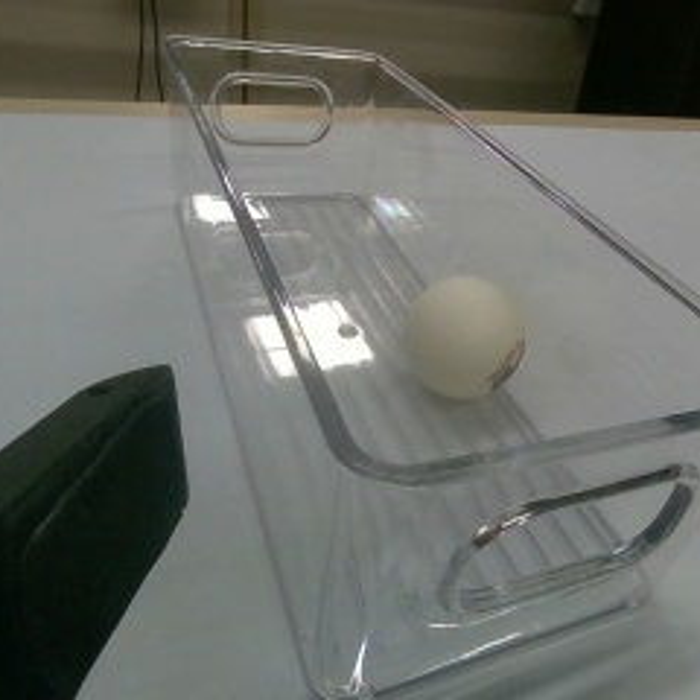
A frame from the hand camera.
(1) Ignore everything else; how wide is the ball at (x=465, y=339)? A rough figure will do. Tell me briefly.
Solution: roughly 4 centimeters
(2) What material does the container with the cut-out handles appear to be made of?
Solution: The container appears to be made of clear plastic.
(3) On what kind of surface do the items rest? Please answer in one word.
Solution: Table
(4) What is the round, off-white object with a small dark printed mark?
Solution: It appears to be a table tennis ball.
